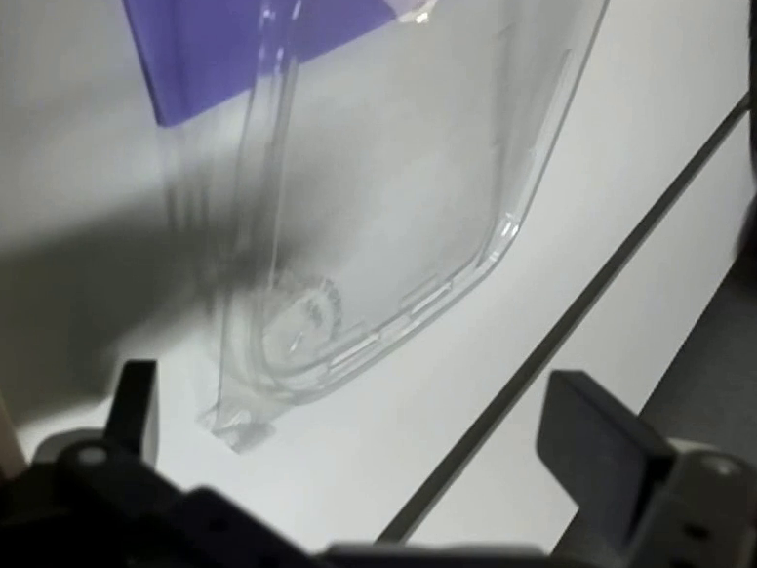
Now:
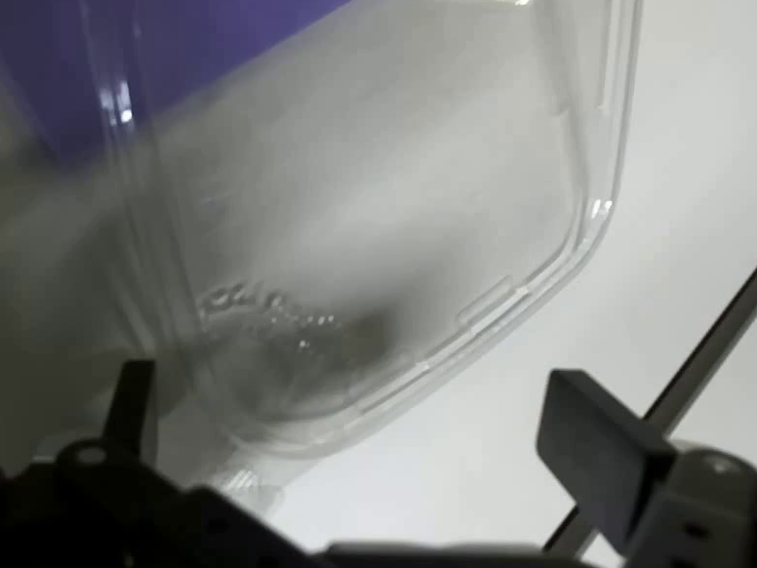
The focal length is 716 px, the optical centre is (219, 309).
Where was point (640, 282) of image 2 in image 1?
[516, 292]
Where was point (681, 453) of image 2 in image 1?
on the gripper
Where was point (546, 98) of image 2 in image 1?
[490, 132]
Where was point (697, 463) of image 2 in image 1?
on the gripper
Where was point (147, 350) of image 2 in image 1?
[191, 295]
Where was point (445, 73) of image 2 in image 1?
[431, 98]
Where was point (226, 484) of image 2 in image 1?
[229, 420]
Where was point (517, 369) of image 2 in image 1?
[428, 349]
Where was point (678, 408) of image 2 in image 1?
[518, 396]
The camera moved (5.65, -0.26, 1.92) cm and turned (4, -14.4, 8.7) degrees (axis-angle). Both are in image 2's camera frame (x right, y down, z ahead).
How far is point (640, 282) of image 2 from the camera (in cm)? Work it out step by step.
Match in image 1: (516, 292)
Lens distortion: small
Without the rotation = (516, 292) rotated by (-4, 14.4, -8.7) degrees = (752, 277)
Shift in x = 752 - 640 = 112 px
Pixels from centre = 752 - 219 = 533 px
Depth = (focal length · move right - pixels from centre · move ahead) / shift = (716 · 5.65 - 533 · 1.92) / 112 = (4045.4 - 1023.36) / 112 = 3022.04 / 112 = 27.0 cm
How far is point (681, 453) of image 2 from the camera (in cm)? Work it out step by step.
Match in image 1: it moves with the camera, so can't triangulate
Depth by eye ≈ 12.1 cm
